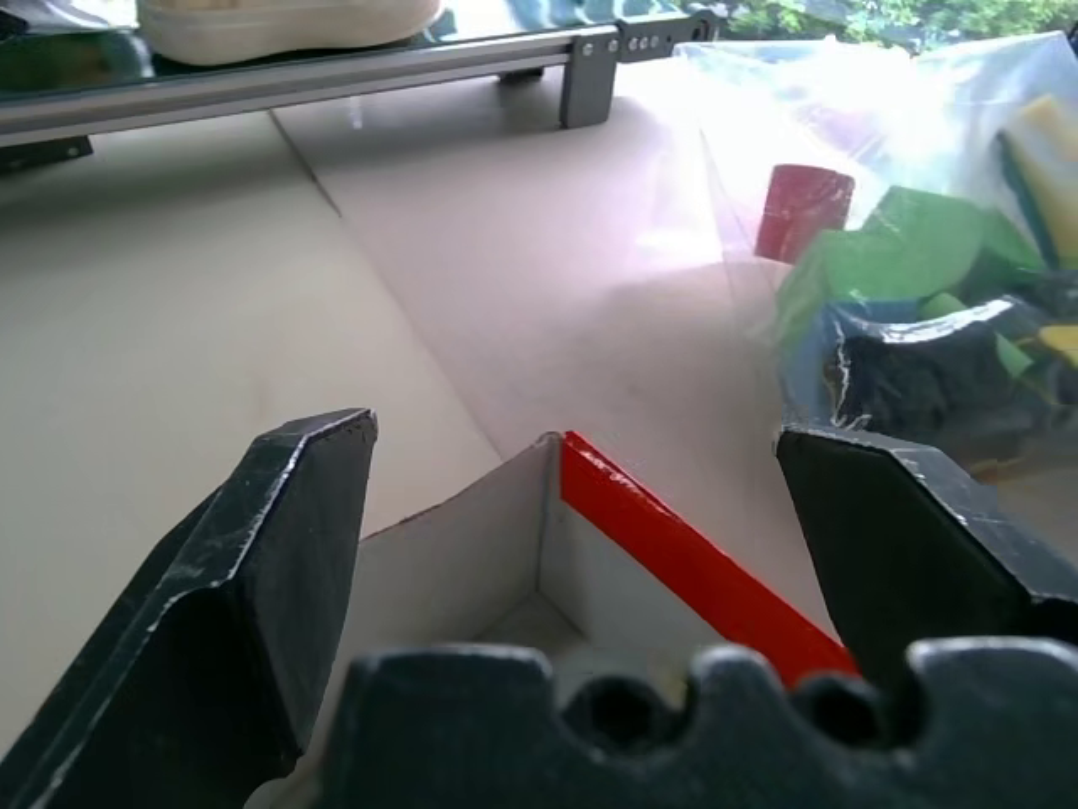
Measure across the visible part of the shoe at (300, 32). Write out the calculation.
Physical size ≈ 14.4 cm
Opposite edges: (142, 32), (418, 32)
Size in pixels = 418 - 142 = 276 px
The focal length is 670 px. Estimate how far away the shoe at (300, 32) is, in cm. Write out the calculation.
Depth = focal length * physical size / size in pixels = 670 * 14.4 / 276 = 35.0 cm
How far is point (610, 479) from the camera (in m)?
0.173
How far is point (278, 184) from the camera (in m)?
0.413
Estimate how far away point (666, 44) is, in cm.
49.2
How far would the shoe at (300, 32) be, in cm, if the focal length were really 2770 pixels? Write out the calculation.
Depth = focal length * physical size / size in pixels = 2770 * 14.4 / 276 = 144.5 cm
